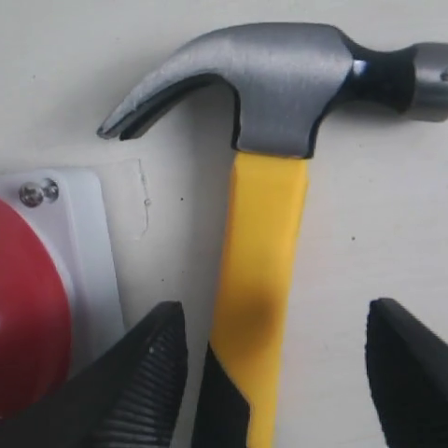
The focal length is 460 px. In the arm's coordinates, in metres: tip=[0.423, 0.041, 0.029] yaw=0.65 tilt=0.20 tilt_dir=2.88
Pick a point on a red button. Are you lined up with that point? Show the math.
Red button: pixel (17, 309)
Going straight down, the gripper lands at: (284, 306)
Offset right in the image ≈ -0.072 m
Offset up in the image ≈ 0.002 m
Image right, in the arm's axes = (cos(yaw), sin(yaw)) = (cos(0.65), sin(0.65)) = (0.796, 0.605)
Image up, in the arm's axes = (-sin(yaw), cos(yaw)) = (-0.605, 0.796)
Move = offset right × image right + offset up × image up = -0.072 × (0.796, 0.605) + 0.002 × (-0.605, 0.796) = (-0.059, -0.042) m
Goal = tip + move = (0.423, 0.041) + (-0.059, -0.042) = (0.364, -0.001) m
Length of the move = √((-0.059)² + (-0.042)²) = 0.072 m
Lined up (within 0.02 m)? 0.072 ≥ 0.02, so no
